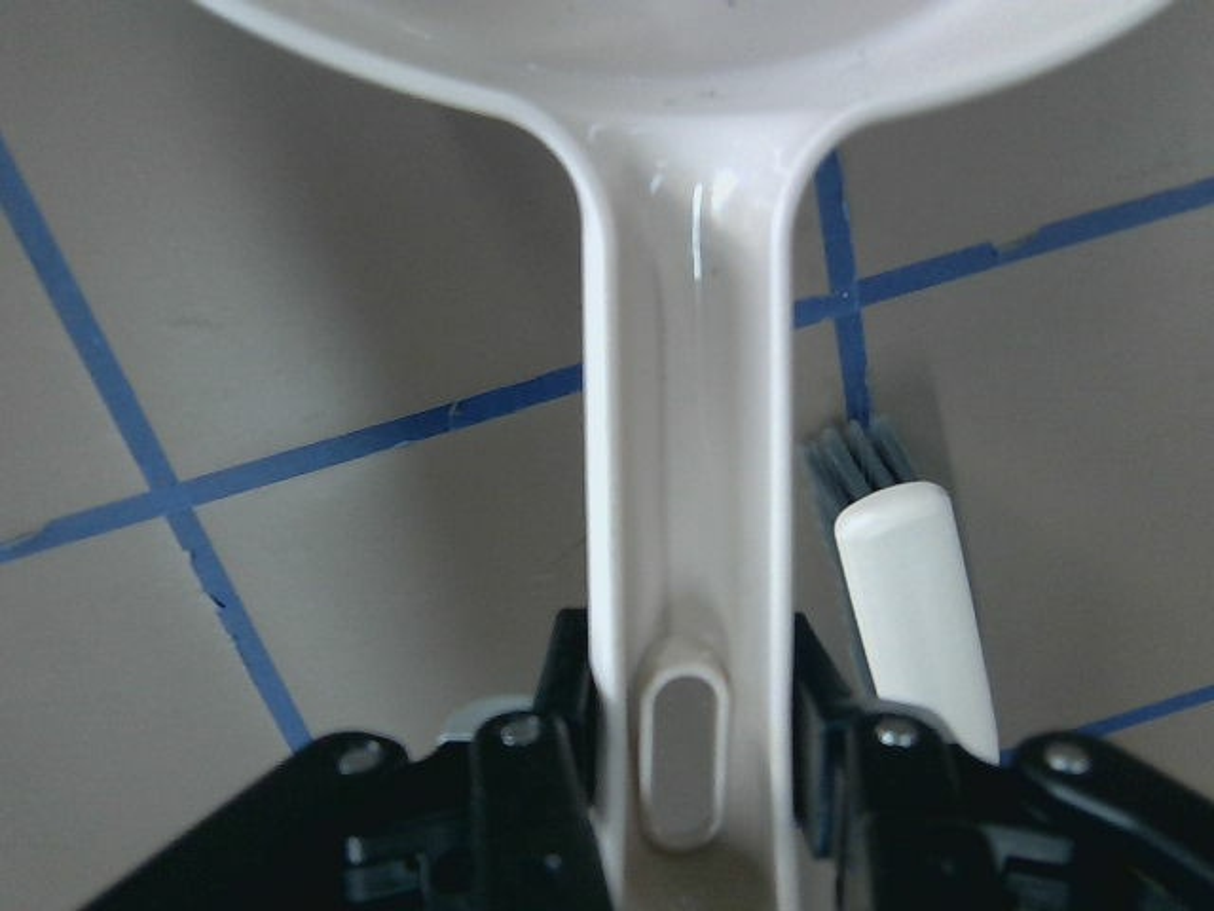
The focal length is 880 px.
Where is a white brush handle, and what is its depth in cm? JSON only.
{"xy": [900, 545], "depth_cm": 27.9}
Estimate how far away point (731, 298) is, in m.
0.14
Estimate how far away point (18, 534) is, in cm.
28.3
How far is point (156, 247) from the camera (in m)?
0.26
